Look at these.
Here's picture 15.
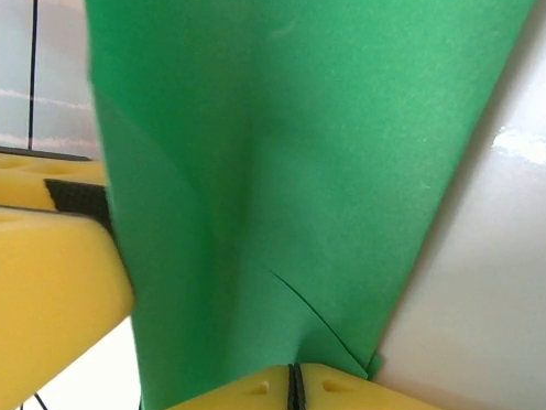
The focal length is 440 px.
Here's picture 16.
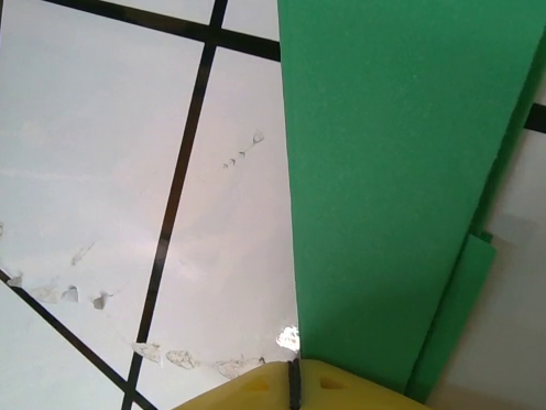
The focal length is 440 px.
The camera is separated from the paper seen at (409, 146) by 67 mm.
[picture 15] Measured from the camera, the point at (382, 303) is 77 mm away.
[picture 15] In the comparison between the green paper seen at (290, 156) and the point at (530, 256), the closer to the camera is the point at (530, 256).
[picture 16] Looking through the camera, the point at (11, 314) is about 148 mm away.
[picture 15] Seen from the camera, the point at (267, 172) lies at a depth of 89 mm.
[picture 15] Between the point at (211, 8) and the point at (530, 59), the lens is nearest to the point at (530, 59).
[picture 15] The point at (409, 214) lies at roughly 72 mm from the camera.
